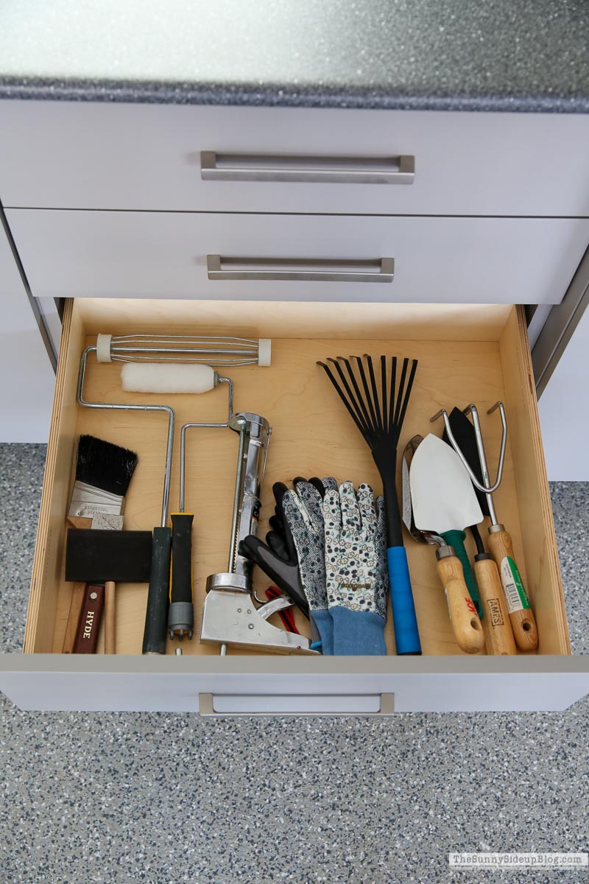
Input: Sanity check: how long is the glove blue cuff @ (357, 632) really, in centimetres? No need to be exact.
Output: 9 centimetres
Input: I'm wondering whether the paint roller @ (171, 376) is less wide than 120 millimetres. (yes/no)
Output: no
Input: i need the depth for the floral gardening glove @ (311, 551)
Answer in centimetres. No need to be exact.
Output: 150 centimetres
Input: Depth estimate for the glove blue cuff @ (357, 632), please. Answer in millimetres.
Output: 1448 millimetres
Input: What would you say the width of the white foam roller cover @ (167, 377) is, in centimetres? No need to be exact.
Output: 4 centimetres
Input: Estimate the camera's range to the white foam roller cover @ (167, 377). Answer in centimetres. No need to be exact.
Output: 161 centimetres
